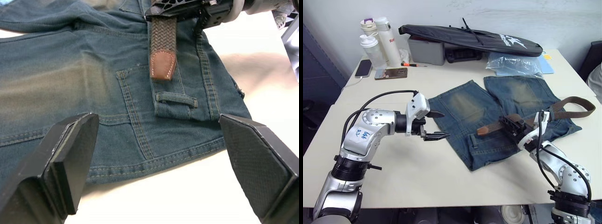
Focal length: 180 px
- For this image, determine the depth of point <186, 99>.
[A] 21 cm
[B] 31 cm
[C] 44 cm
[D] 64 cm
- A
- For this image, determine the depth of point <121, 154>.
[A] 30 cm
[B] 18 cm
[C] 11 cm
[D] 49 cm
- B
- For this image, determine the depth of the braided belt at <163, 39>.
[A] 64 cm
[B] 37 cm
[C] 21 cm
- C
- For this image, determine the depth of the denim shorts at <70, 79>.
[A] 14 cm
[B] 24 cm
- B
